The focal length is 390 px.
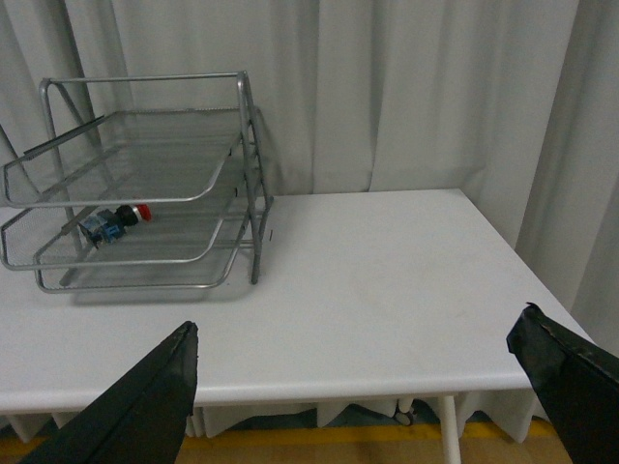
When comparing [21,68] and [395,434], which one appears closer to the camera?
[21,68]

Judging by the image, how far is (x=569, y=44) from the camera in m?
0.605

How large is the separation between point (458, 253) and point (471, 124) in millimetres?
255

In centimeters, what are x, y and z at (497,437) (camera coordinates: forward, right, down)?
(102.4, 50.4, 54.0)

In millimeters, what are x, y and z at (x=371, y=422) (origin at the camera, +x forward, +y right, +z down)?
(1073, 174, 522)

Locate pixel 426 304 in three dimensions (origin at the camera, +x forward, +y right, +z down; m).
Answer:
(0.484, 0.146, 0.085)

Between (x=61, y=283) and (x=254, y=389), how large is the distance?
33.7cm

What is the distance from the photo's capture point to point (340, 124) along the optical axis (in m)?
0.685

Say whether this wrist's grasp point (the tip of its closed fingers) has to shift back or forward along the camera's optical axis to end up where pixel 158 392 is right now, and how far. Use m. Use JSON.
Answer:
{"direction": "back", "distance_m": 0.022}

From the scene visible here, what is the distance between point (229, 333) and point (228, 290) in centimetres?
7.7

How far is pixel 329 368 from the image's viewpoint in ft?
1.321

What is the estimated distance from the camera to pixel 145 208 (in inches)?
20.50

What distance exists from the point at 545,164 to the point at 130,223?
72.6 centimetres

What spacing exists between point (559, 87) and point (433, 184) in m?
0.256

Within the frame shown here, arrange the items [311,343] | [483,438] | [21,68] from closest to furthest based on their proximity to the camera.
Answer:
[311,343], [21,68], [483,438]

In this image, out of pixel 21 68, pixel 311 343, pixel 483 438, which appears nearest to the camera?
pixel 311 343

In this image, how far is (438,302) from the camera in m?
0.487

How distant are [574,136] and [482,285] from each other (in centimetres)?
38.5

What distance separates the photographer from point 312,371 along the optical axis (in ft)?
1.311

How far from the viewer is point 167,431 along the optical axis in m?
0.082

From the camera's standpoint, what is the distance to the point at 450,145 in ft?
2.286

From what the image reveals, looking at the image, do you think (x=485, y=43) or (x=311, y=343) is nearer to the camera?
(x=311, y=343)

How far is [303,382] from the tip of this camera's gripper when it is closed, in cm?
31.6

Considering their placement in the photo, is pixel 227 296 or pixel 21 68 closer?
pixel 227 296

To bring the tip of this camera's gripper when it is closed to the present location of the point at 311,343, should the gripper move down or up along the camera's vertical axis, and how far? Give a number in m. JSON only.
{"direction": "down", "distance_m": 0.098}

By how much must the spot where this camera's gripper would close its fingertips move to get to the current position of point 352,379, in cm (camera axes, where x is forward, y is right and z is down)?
(29.0, 3.5, 12.3)

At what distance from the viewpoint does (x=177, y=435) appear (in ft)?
0.285
